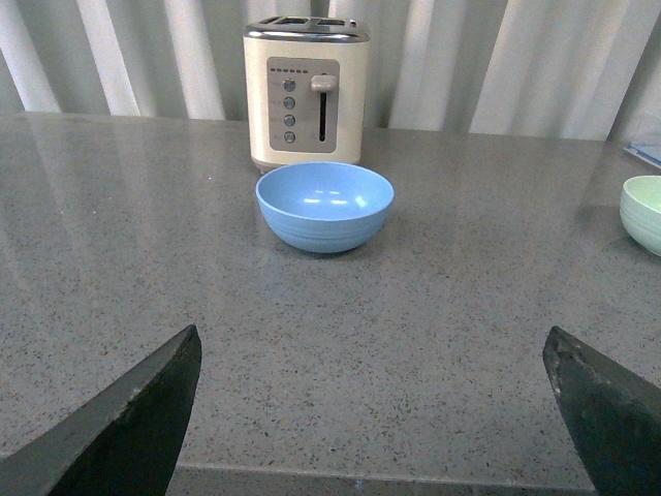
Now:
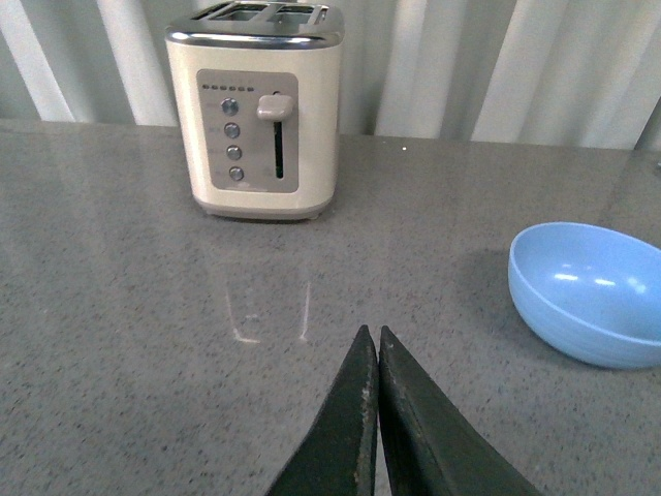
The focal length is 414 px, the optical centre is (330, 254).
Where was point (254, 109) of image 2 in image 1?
[307, 85]
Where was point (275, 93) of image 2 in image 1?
[323, 74]
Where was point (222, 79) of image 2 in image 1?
[285, 64]
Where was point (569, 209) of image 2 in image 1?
[547, 176]
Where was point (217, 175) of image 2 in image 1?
[274, 138]
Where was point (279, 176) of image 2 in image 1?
[321, 139]
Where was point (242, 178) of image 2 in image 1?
[293, 140]
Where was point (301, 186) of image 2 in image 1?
[337, 148]
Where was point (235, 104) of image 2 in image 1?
[293, 83]
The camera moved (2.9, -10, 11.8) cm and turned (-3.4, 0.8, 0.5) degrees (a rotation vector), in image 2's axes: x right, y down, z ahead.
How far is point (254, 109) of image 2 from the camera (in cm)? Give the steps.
Match in image 1: (307, 85)
Lens distortion: small
Corrected for the turn = (307, 85) rotated by (3.4, -0.8, -0.5) degrees = (299, 56)
Shift in y = 56 - 109 = -53 px
Pixels from centre = 56 - 254 = -198 px
Depth = (focal length * move down - pixels from centre * move ahead) / shift = (414 * (-10) - (-198) * 11.8) / (-53) = (-4140 - (-2336.4)) / (-53) = -1803.6 / (-53) = 34.0 cm
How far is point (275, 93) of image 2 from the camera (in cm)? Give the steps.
Match in image 1: (323, 74)
Lens distortion: small
Corrected for the turn = (323, 74) rotated by (3.4, -0.8, -0.5) degrees = (315, 44)
Shift in y = 44 - 93 = -49 px
Pixels from centre = 44 - 254 = -210 px
Depth = (focal length * move down - pixels from centre * move ahead) / shift = (414 * (-10) - (-210) * 11.8) / (-49) = (-4140 - (-2478)) / (-49) = -1662 / (-49) = 33.9 cm
